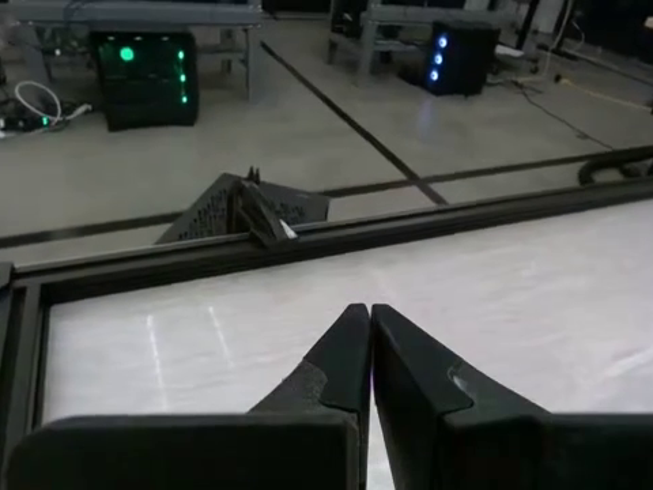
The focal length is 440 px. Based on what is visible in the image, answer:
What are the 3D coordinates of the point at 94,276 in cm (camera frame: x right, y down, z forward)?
(-14.8, 2.0, 27.9)

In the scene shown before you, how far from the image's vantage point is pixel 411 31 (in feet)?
10.750

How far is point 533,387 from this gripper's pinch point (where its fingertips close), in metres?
0.202

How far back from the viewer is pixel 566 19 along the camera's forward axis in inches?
151.44

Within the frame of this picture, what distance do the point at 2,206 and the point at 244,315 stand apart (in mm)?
1858

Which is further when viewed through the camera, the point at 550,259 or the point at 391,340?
the point at 550,259

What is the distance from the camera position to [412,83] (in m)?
3.400

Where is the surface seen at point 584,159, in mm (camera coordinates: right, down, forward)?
(1531, -505, 2599)

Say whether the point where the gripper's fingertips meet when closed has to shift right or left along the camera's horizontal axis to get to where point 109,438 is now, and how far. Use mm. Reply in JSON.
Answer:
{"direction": "left", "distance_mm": 28}

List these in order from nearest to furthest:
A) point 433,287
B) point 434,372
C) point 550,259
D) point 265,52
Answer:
point 434,372 < point 433,287 < point 550,259 < point 265,52

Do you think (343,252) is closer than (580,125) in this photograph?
Yes

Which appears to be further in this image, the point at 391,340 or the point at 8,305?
the point at 8,305

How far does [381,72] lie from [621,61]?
2.416 metres

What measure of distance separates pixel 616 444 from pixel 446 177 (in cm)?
230.4

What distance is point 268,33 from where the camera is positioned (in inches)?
165.30

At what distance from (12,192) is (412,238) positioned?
76.73 inches

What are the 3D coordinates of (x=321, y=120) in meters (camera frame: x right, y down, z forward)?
(-0.028, -0.747, 2.657)

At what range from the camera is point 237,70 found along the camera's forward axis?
3.105 meters

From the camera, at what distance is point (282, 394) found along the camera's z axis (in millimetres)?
64

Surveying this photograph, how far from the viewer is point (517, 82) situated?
11.760 feet

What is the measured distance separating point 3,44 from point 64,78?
0.501 metres

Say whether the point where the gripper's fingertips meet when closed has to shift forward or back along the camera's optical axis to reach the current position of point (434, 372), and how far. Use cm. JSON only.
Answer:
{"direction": "back", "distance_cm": 3.9}

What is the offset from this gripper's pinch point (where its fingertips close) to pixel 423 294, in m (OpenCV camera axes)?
(0.060, 0.016, 0.210)

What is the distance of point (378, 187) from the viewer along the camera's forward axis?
208.5cm

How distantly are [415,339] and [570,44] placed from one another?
5.086 m

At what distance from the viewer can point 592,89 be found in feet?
12.041

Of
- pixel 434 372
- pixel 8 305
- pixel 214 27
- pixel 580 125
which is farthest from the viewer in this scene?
pixel 580 125
